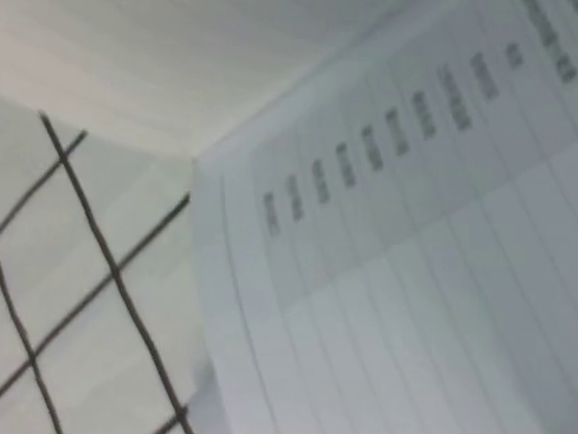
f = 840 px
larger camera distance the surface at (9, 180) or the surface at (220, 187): The surface at (9, 180)
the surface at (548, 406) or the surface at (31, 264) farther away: The surface at (31, 264)
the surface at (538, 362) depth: 6.0 in
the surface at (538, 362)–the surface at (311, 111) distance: 3.2 in
